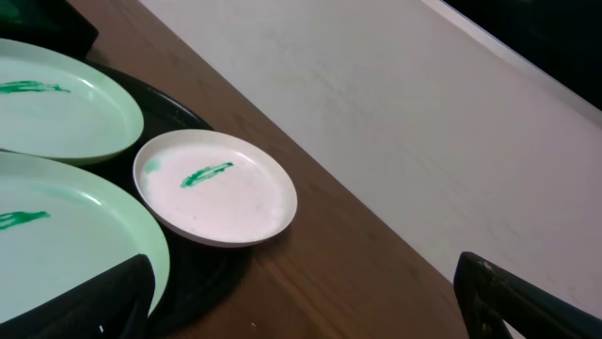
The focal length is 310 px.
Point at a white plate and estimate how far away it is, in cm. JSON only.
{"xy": [216, 188], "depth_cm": 36.6}
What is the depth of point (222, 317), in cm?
26.5
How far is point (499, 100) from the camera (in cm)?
50.4
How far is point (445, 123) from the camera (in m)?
0.542
